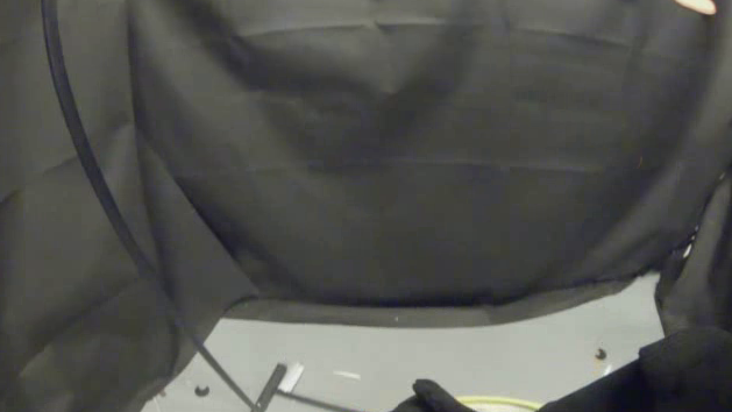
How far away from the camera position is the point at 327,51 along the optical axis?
61.6 cm

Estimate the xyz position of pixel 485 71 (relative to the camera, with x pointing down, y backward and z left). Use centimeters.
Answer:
(-26.7, -58.3, -20.3)

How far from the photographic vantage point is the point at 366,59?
616 mm

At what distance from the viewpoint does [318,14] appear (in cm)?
58.3

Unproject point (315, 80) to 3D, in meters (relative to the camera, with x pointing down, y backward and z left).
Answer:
(-0.263, -0.650, 0.093)

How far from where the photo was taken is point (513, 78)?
0.578 metres

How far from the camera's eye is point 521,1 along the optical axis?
0.503 meters

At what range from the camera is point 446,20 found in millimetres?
553

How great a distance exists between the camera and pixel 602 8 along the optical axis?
461 millimetres

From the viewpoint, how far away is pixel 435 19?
1.825 feet

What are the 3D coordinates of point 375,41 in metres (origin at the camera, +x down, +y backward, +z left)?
(-0.329, -0.596, -0.014)

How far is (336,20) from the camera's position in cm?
58.7
